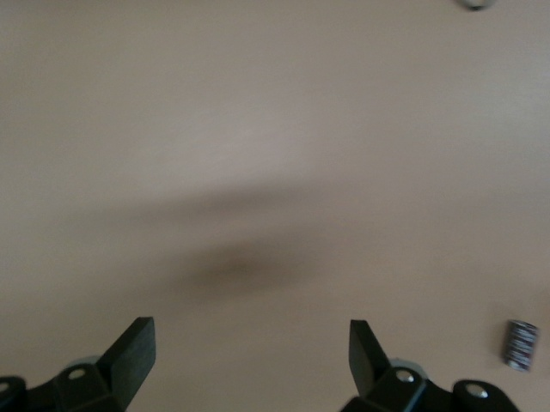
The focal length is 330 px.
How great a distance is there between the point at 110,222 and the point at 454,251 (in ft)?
1.432

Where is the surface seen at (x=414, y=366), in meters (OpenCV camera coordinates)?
(0.190, 0.220, 0.455)

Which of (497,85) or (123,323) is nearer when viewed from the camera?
(123,323)

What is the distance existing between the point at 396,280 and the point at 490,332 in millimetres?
169

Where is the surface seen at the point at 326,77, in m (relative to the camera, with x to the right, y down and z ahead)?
(0.060, -0.155, 0.397)

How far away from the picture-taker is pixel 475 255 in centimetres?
45.0

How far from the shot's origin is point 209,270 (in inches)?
15.80

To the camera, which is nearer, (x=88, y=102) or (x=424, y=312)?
(x=88, y=102)

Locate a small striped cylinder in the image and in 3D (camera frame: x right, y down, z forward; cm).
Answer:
(518, 342), at (33.2, 18.7, 45.3)

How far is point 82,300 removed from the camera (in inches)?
15.13

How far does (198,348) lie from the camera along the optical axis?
0.410 metres

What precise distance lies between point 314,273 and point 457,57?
12.90 inches

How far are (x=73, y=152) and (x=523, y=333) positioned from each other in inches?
24.25

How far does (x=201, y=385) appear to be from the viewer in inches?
16.34

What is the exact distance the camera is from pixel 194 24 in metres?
0.370

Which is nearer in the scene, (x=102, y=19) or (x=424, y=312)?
(x=102, y=19)

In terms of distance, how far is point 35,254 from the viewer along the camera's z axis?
37.2cm

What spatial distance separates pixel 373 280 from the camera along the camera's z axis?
0.433 metres
